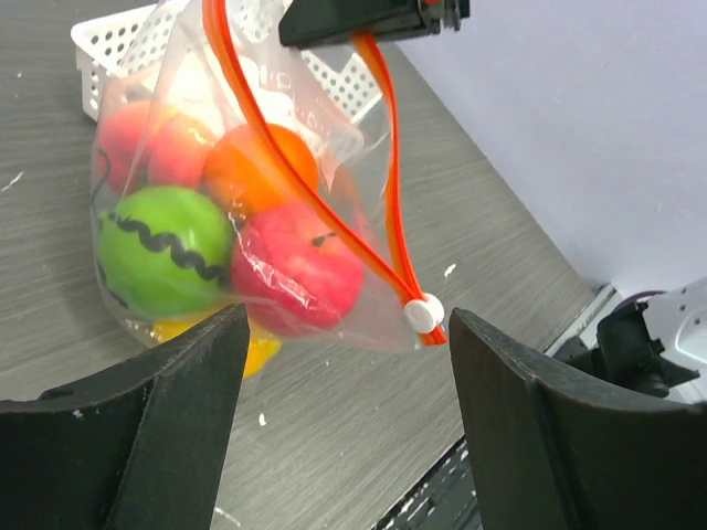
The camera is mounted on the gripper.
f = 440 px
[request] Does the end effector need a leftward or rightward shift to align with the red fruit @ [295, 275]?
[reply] left
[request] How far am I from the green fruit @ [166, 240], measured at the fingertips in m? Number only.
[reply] 0.133
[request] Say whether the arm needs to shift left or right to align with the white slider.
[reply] right
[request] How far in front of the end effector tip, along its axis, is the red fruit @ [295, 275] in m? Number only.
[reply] 0.062
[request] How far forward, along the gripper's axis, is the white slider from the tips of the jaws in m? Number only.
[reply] 0.023
